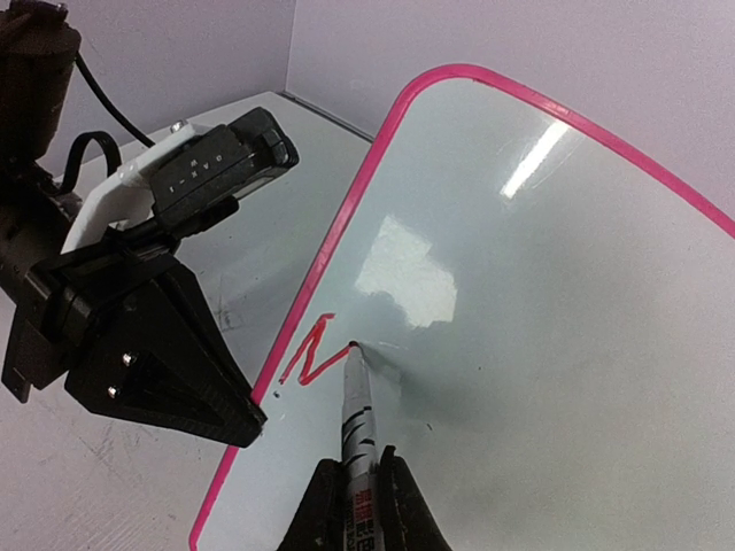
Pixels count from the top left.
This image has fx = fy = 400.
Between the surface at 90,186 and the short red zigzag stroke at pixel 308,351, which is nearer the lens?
The short red zigzag stroke at pixel 308,351.
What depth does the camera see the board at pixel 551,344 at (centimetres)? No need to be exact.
I'd estimate 12 cm.
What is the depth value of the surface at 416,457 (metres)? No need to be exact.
Its depth is about 0.14 m.
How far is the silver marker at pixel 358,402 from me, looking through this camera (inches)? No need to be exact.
Depth: 5 in.
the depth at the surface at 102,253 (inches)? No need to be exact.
Roughly 5 in from the viewpoint.
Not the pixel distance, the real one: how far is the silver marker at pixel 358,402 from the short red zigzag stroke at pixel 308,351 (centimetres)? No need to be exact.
Estimated: 4 cm.
